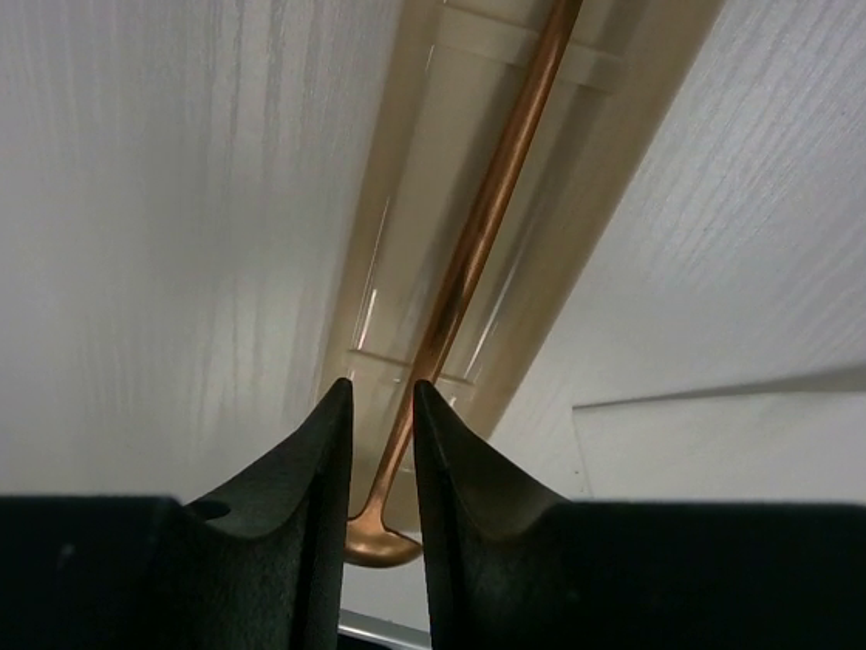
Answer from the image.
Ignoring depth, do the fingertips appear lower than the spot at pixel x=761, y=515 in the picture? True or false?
False.
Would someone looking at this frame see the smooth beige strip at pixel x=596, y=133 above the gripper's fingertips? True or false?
True.
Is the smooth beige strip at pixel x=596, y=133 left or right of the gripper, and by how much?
Probably 0.046 metres right.
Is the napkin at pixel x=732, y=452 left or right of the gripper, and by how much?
Probably 0.106 metres right.
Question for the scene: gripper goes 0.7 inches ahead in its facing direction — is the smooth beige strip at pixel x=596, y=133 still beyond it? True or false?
true
